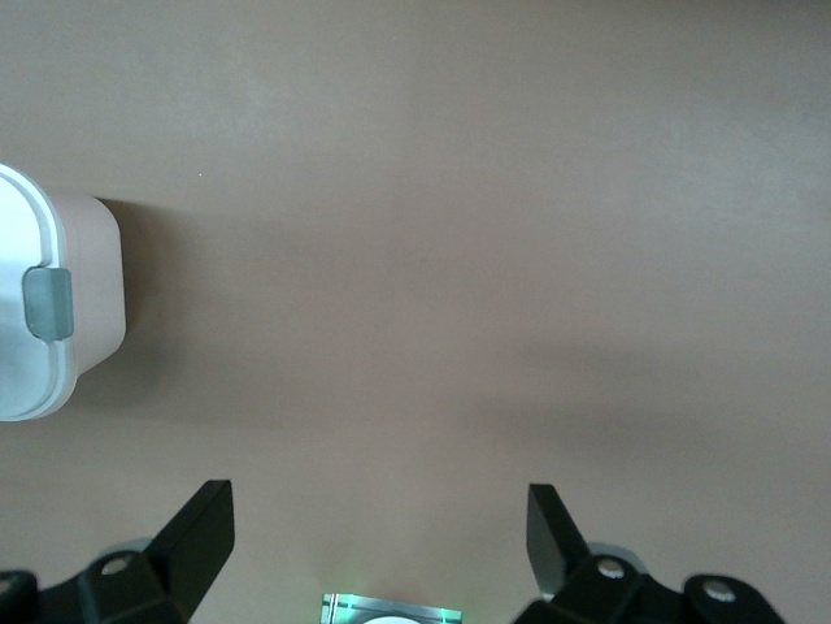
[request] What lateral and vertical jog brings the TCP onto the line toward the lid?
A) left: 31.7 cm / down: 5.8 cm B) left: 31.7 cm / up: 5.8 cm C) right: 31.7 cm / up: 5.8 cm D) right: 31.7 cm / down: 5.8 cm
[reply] B)
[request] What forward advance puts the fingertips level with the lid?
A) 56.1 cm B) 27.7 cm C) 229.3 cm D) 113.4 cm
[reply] B)
